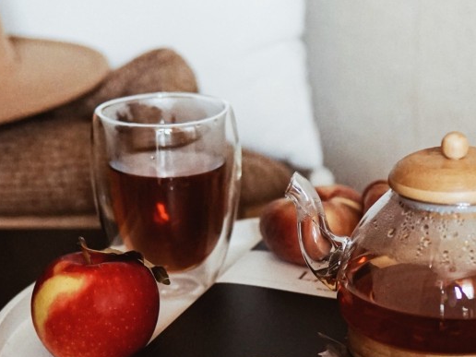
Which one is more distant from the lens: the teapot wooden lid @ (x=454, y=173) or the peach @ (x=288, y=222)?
peach

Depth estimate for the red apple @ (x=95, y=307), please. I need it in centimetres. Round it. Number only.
75

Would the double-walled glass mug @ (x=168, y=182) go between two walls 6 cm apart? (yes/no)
no

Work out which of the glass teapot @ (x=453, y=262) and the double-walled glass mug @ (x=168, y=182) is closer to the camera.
glass teapot

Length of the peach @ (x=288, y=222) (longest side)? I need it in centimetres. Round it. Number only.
7

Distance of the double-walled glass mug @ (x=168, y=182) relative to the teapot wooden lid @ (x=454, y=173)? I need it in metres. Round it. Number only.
0.23

